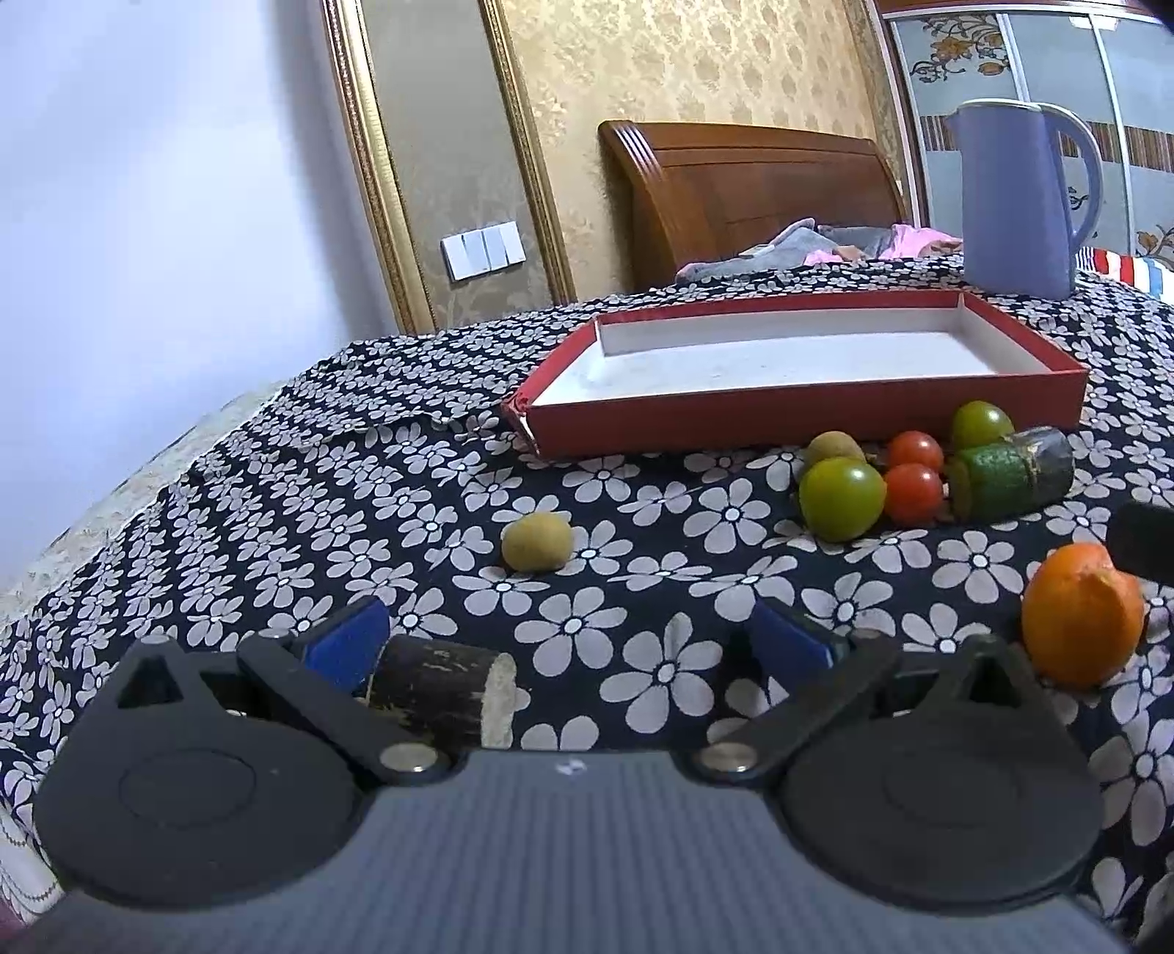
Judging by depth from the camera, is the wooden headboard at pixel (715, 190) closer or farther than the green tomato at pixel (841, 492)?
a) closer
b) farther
b
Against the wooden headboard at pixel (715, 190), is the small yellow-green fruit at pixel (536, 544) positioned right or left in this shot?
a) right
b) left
b
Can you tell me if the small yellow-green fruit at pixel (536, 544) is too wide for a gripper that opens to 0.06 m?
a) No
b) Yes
a
